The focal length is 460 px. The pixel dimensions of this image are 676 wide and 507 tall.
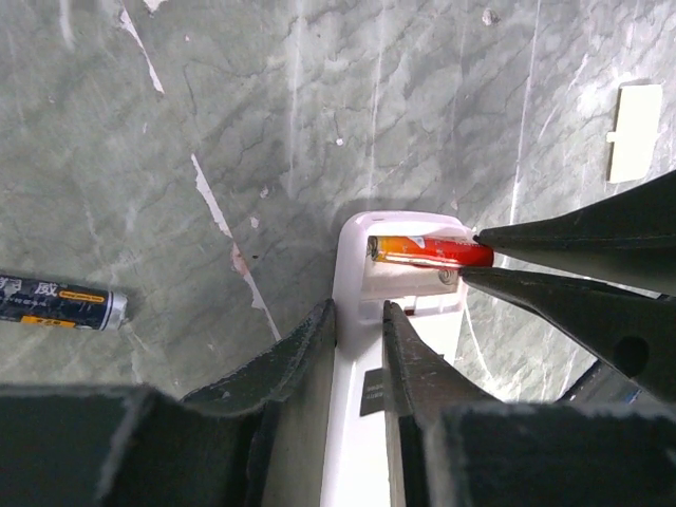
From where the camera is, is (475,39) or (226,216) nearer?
(226,216)

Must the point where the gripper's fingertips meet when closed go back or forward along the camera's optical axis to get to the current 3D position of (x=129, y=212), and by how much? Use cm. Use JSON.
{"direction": "back", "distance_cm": 3.1}

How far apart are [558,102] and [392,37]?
0.10 metres

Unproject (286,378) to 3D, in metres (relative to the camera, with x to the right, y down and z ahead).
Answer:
(-0.009, 0.023, 0.085)

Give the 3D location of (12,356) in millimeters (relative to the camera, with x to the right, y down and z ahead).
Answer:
(-77, 24, 114)

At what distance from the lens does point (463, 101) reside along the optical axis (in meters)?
0.17

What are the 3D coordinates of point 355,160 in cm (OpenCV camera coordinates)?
(0.6, -3.0, 14.8)

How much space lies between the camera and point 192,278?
13.1 centimetres

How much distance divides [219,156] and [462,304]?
101 mm

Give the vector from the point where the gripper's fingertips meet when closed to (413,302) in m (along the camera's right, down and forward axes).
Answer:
(0.020, -0.001, 0.009)

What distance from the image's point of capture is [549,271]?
0.21 m

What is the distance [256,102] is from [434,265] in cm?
7.6

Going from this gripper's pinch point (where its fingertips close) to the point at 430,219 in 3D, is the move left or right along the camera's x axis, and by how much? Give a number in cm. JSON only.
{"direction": "right", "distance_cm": 2.5}

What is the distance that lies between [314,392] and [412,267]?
0.07 meters

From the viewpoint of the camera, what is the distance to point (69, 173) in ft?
0.36

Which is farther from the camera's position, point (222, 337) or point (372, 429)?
point (372, 429)

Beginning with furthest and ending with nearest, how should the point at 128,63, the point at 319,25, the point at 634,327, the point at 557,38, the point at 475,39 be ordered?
the point at 557,38
the point at 475,39
the point at 319,25
the point at 128,63
the point at 634,327

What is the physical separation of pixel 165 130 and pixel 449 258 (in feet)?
0.31

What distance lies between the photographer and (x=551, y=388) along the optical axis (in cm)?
26.3

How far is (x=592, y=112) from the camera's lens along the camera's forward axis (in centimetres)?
20.8

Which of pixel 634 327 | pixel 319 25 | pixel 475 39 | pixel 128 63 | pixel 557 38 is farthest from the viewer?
pixel 557 38

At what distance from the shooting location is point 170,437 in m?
0.04

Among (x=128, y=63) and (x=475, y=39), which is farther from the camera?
(x=475, y=39)

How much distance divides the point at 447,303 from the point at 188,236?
93 millimetres

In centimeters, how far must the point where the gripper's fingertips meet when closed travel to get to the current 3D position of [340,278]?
1.2

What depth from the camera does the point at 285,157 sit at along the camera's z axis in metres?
0.14

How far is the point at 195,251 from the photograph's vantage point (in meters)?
0.13
